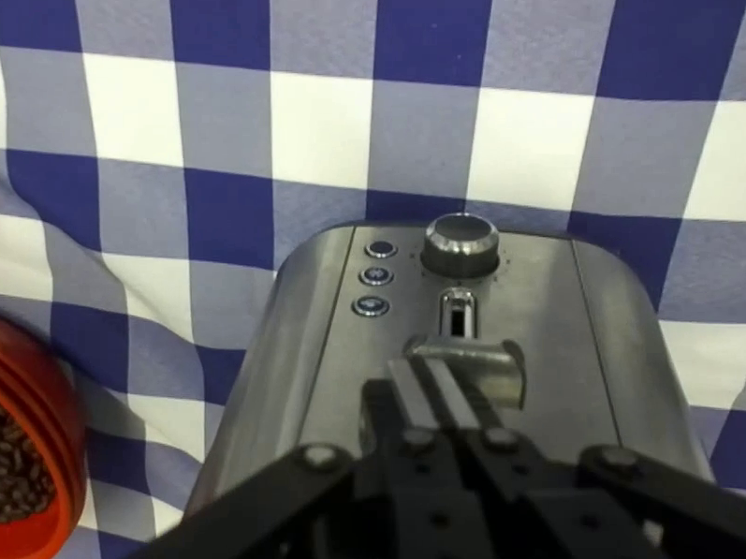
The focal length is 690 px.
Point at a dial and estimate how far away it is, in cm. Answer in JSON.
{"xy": [462, 243], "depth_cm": 22.8}
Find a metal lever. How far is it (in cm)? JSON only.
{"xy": [499, 368], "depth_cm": 17.9}
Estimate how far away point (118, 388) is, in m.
0.361
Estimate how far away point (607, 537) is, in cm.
9.4
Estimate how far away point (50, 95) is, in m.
0.294
